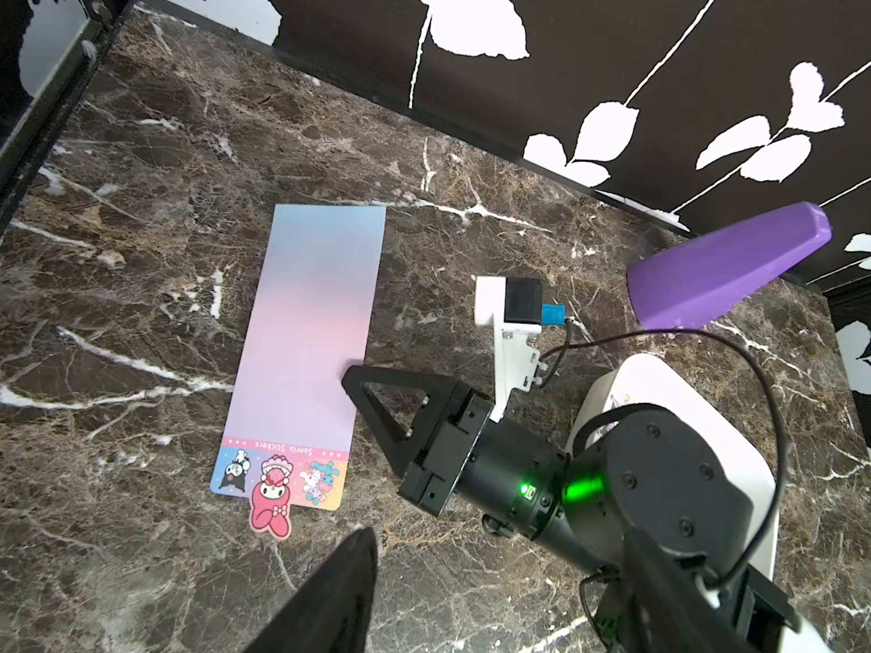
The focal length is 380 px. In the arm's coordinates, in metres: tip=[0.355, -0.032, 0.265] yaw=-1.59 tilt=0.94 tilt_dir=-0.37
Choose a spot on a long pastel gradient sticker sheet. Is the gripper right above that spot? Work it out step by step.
Long pastel gradient sticker sheet: at (308, 329)
Where the gripper would land: (356, 512)
Gap right in the image ≈ -0.058 m
Gap up in the image ≈ 0.138 m
Image right, in the arm's axes = (cos(yaw), sin(yaw)) = (cos(-1.59), sin(-1.59)) = (-0.019, -1.000)
Image up, in the arm's axes = (-sin(yaw), cos(yaw)) = (1.000, -0.019)
Move = gap right × image right + gap up × image up = -0.058 × (-0.019, -1.000) + 0.138 × (1.000, -0.019) = (0.139, 0.055) m
Target = tip + move = (0.355, -0.032) + (0.139, 0.055) = (0.494, 0.023) m
Length of the move = √(0.139² + 0.055²) = 0.149 m
Lined up (within 0.02 m)? 0.149 ≥ 0.02, so no
